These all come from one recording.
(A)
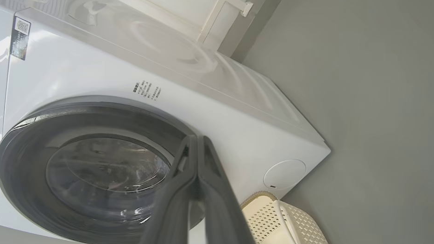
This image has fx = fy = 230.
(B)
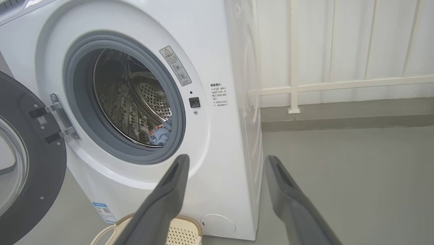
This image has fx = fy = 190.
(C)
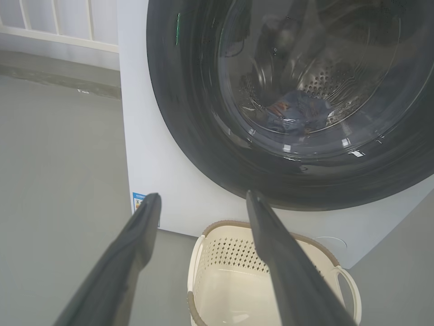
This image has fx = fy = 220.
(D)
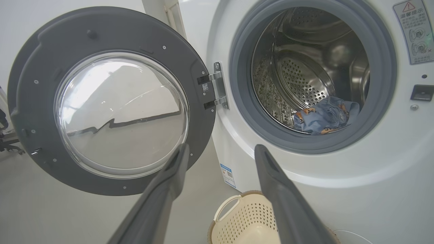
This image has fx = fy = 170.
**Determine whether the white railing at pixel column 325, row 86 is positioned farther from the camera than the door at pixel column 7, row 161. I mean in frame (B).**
yes

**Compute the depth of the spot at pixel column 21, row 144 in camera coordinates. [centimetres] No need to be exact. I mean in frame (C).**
78

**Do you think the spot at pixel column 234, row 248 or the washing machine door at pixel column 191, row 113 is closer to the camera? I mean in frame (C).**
washing machine door at pixel column 191, row 113

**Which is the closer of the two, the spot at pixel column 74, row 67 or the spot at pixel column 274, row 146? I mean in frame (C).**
spot at pixel column 274, row 146

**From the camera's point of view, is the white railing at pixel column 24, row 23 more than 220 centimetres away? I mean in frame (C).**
no

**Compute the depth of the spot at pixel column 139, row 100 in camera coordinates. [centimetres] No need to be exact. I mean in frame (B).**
88

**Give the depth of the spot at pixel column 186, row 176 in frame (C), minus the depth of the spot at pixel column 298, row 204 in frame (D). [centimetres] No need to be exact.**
39

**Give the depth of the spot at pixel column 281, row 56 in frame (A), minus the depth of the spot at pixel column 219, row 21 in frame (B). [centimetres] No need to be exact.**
62

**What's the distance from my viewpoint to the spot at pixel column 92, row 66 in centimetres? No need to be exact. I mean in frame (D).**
34

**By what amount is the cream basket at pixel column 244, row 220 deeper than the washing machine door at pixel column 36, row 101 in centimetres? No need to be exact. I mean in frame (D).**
23

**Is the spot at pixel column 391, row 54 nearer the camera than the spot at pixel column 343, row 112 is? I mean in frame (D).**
yes

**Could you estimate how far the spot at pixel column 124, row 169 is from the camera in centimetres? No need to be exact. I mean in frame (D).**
44

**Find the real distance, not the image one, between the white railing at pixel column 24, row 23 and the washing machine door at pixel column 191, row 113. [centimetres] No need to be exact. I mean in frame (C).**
136

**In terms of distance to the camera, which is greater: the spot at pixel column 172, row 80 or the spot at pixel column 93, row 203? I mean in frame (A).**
spot at pixel column 93, row 203

